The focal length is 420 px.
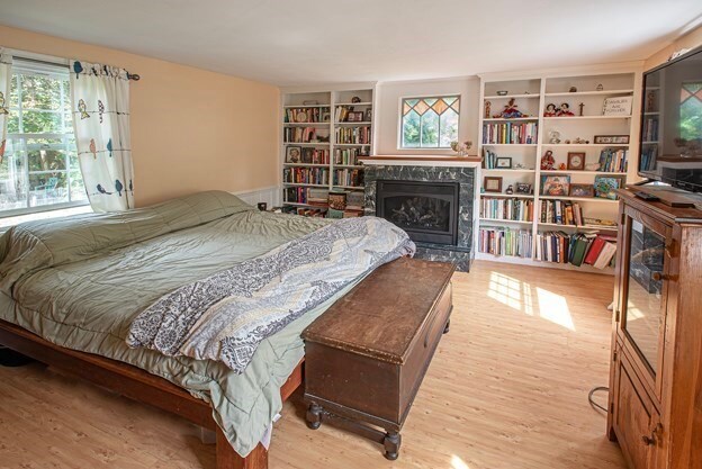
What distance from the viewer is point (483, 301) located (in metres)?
3.71

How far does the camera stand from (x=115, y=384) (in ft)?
6.32

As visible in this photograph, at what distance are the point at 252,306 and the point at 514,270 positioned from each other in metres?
3.63

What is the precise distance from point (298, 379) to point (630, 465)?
4.65 feet

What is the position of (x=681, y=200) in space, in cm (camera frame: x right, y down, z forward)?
(108, -11, 138)

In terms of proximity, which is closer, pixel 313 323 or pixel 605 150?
pixel 313 323

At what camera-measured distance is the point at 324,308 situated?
2217 millimetres

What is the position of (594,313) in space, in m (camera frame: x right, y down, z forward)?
(2.00, 0.65, 3.47)

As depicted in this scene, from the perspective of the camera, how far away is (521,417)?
211 cm

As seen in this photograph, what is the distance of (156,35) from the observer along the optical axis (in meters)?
3.13

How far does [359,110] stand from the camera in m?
5.57

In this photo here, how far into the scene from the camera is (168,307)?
1807 mm

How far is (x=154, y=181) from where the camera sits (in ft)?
13.3

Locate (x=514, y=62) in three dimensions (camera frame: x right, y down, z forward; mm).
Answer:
(1571, -1652, 4059)

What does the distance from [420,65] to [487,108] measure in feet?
3.61

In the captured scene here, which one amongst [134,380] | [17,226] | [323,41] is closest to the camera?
[134,380]

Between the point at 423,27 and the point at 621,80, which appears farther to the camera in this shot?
the point at 621,80

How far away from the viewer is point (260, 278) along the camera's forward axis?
222 cm

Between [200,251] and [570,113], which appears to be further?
[570,113]

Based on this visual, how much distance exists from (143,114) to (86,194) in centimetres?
90

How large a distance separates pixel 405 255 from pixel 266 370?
1877 millimetres

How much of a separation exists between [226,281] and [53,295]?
2.94ft

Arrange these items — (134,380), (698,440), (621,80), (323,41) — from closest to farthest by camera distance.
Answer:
(698,440) → (134,380) → (323,41) → (621,80)
